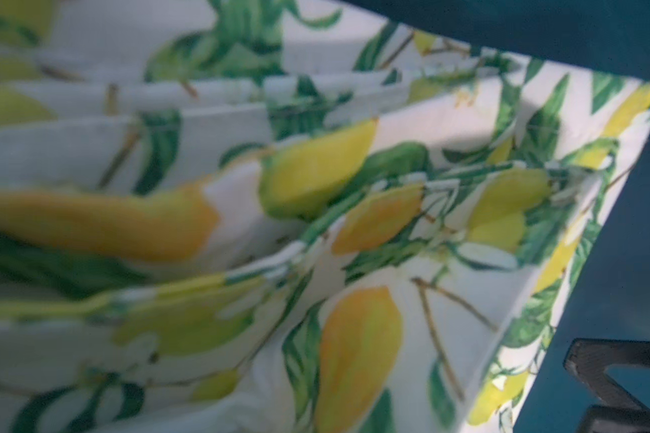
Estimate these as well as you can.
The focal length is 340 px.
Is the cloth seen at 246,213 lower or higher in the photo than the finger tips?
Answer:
The cloth seen at 246,213 is higher in the photo.
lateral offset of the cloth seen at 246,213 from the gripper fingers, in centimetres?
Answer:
The TCP must translate sideways to align with the cloth seen at 246,213, by 2.2 cm left.
